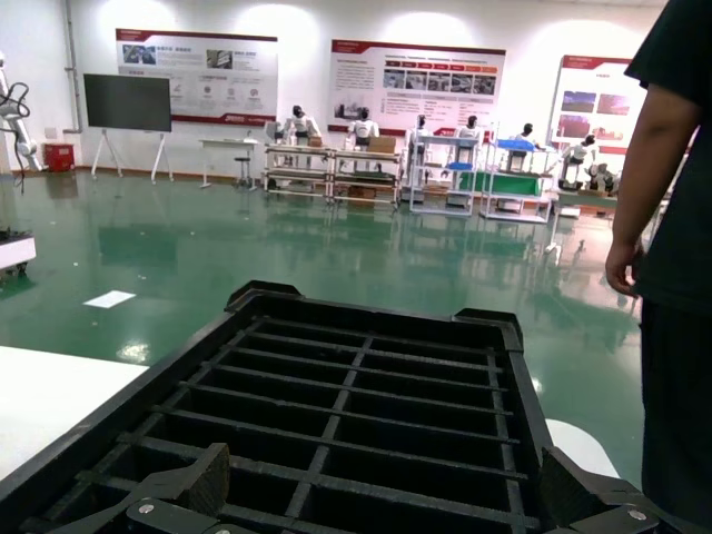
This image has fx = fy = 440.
<question>Give me the depth of the surface at [549, 146]. [metres]</question>
<answer>roughly 5.94 meters</answer>
<question>What distance separates the slotted container @ [356, 413] from the camera? [metres]</question>
<answer>roughly 0.40 meters</answer>
<question>Would you say the surface at [660, 382] or the surface at [137, 350] is farther from the camera?</question>
<answer>the surface at [137, 350]</answer>
